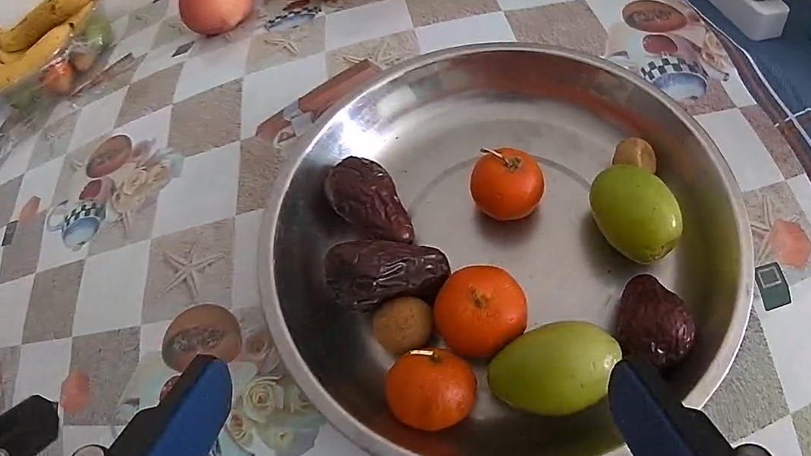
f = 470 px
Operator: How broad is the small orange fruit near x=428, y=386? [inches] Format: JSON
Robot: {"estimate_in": 1.4}
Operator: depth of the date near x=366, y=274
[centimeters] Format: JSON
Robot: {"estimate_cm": 19.4}
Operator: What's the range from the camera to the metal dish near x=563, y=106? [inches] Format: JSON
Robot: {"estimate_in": 10.1}
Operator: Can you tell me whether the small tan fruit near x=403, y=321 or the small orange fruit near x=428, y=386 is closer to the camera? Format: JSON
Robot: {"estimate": "small orange fruit"}
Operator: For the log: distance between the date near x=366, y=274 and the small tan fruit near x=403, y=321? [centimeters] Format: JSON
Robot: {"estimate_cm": 2.6}
